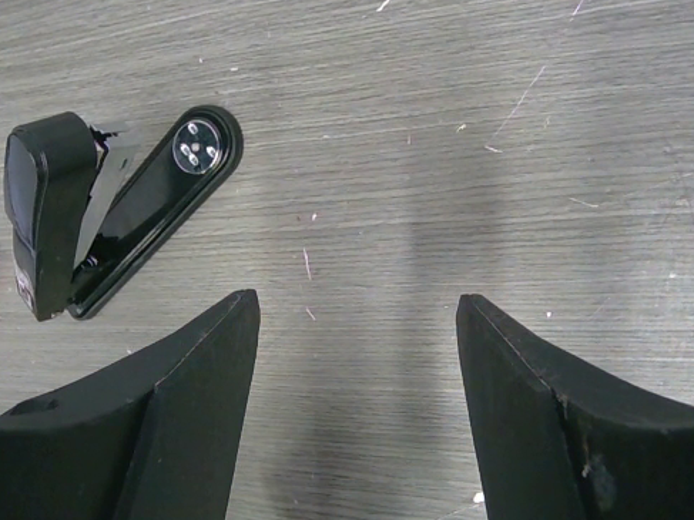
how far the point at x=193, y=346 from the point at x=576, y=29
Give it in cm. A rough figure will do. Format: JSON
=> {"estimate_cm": 22}
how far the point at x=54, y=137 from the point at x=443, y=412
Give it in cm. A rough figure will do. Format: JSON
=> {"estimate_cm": 21}
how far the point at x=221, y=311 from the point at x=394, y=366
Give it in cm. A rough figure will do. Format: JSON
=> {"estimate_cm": 17}
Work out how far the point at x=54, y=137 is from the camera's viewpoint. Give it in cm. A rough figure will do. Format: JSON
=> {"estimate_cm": 22}
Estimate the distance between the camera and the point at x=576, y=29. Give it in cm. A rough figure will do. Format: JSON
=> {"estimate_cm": 24}
